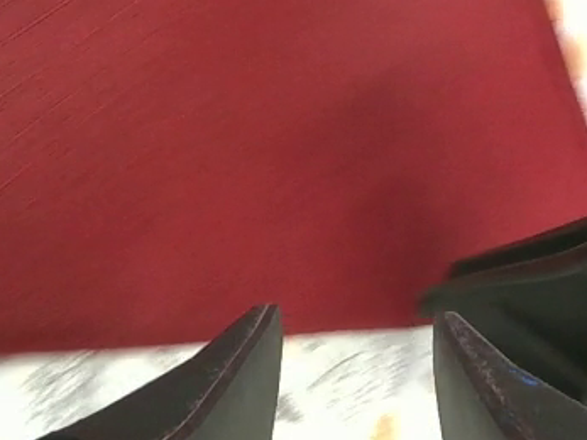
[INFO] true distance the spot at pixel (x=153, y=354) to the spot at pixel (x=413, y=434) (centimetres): 14
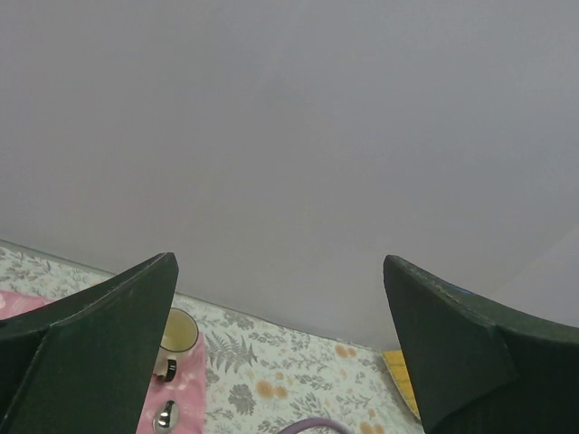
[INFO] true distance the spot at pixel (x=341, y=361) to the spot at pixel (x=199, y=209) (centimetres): 54
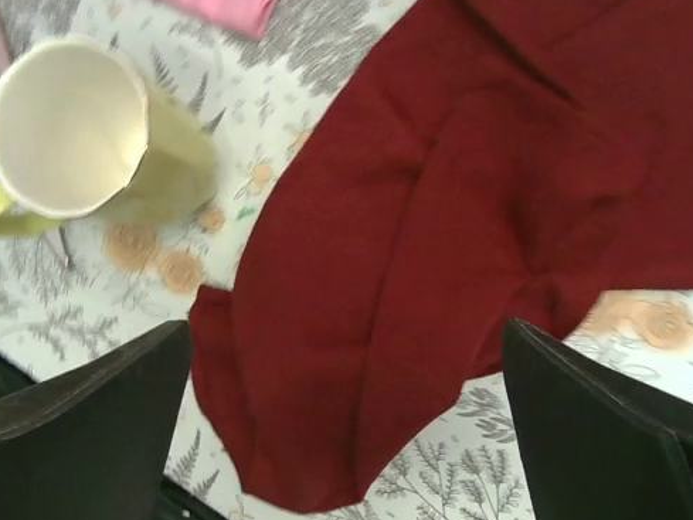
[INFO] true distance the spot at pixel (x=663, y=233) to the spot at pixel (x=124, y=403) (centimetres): 31
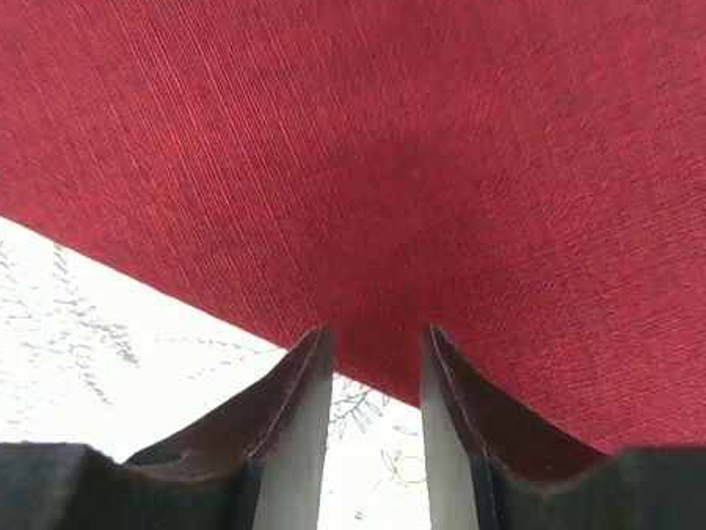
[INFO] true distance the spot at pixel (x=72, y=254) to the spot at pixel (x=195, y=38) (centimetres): 7
